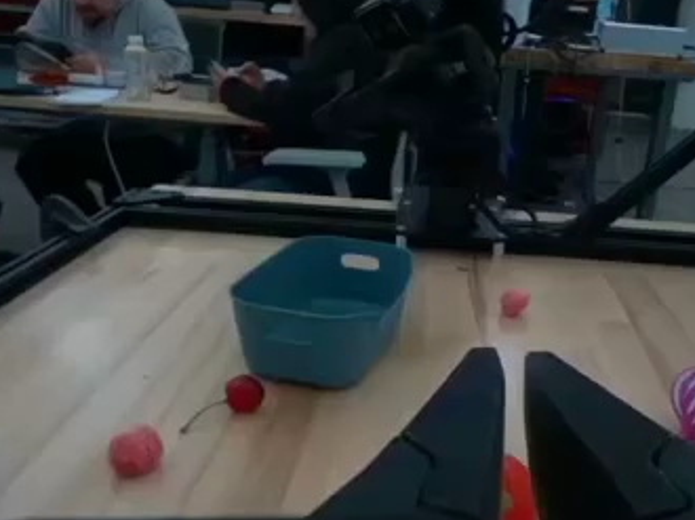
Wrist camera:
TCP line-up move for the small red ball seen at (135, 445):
Left by 0.183 m / down by 0.161 m
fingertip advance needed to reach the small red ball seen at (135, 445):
0.218 m
